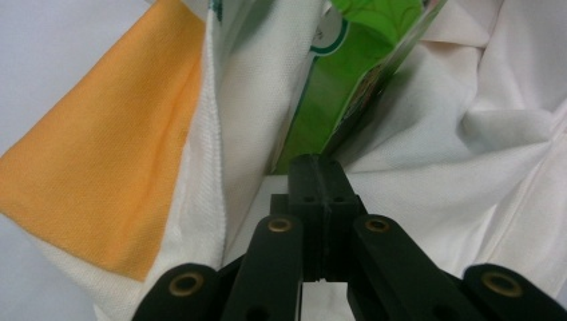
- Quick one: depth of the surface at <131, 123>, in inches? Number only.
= 4.7
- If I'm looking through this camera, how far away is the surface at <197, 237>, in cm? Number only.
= 8.4
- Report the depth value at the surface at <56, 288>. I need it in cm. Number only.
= 14.4
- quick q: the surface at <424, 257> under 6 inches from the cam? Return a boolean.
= true
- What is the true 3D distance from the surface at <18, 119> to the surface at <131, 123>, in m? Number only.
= 0.112
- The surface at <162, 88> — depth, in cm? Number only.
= 12.2
